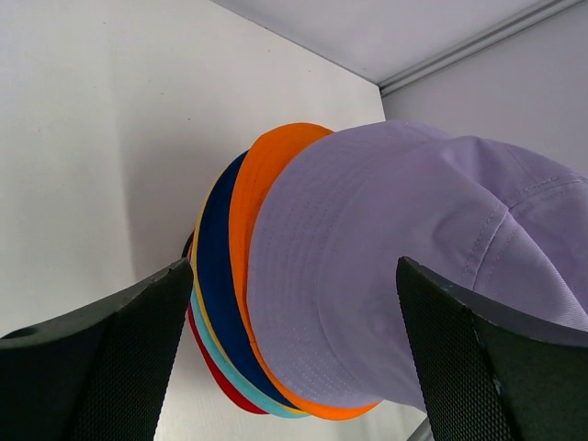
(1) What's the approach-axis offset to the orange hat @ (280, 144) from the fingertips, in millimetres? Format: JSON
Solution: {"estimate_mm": 138}
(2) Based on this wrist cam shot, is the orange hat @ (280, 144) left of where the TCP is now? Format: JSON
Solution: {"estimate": true}
